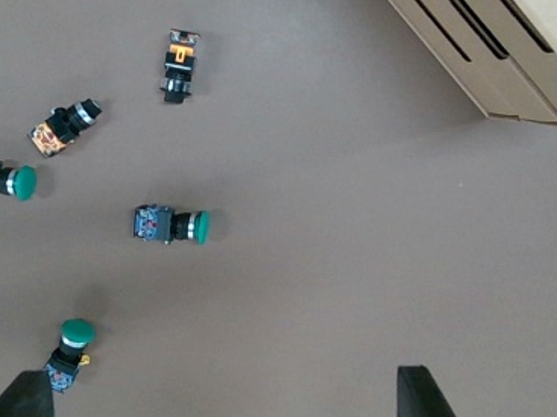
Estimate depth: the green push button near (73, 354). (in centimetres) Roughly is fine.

67 centimetres.

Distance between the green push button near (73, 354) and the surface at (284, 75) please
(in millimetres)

396 millimetres.

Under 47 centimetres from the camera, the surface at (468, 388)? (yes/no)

No.

